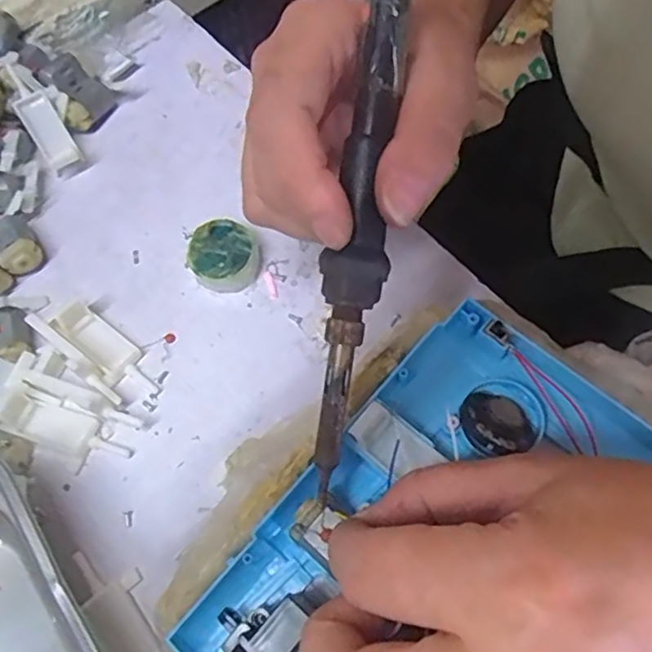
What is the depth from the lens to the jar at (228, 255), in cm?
30.1
